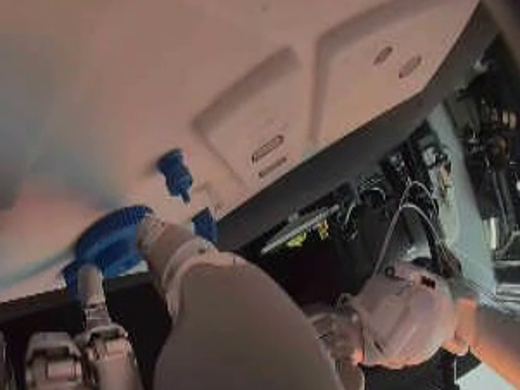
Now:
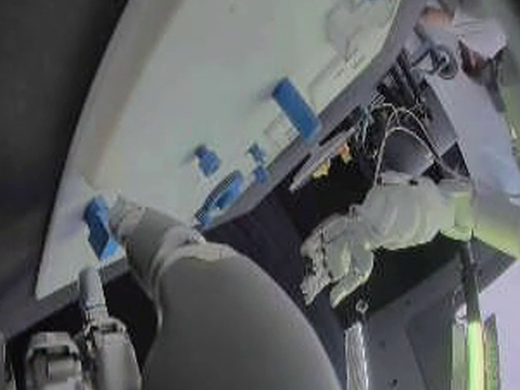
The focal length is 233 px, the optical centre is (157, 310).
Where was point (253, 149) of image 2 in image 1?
[165, 163]
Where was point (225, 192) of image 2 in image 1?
[103, 247]
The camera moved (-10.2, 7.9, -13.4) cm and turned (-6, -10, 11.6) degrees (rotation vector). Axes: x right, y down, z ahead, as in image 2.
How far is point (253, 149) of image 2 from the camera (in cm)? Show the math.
Same point in image 1: (165, 163)
Lens distortion: too large to triangulate
Estimated depth ≈ 23.3 cm
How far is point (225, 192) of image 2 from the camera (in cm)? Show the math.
Same point in image 1: (103, 247)
Lens distortion: too large to triangulate
Estimated depth ≈ 27.5 cm
